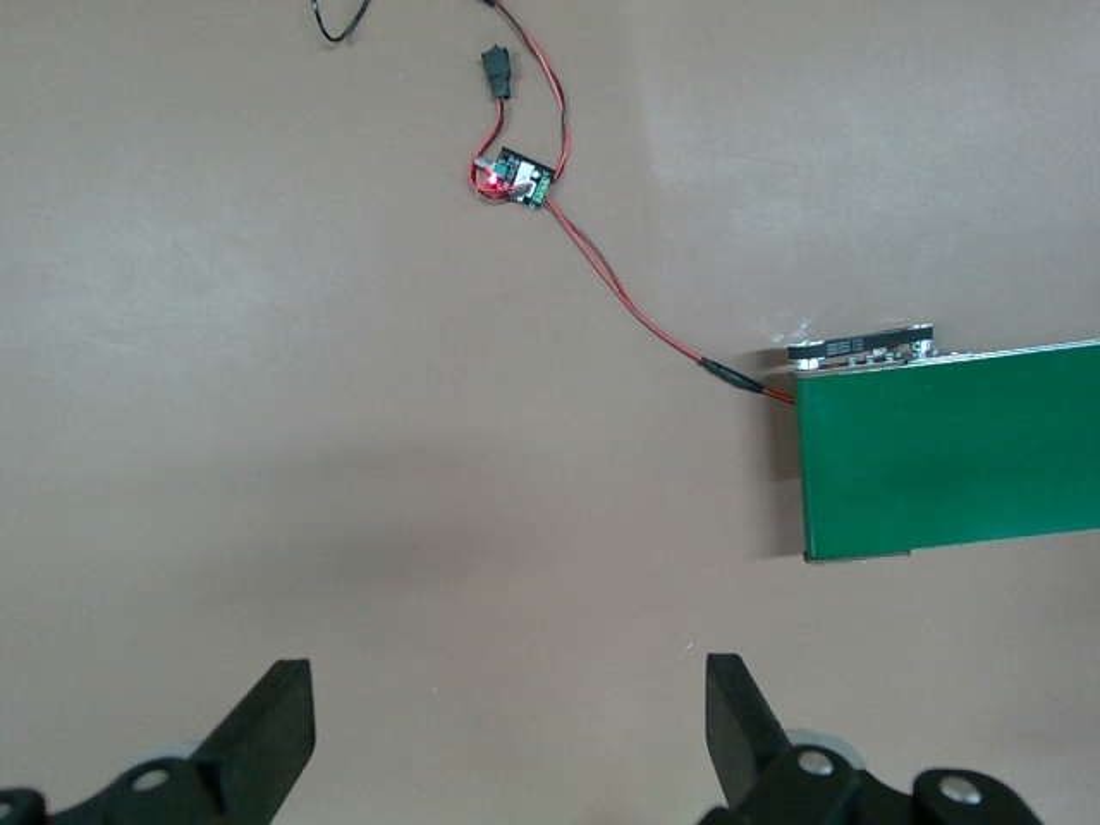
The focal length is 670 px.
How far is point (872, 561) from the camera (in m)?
0.61
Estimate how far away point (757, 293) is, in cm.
56.9
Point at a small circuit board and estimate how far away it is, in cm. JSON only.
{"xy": [518, 171], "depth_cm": 54.8}
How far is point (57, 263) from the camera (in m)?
0.59
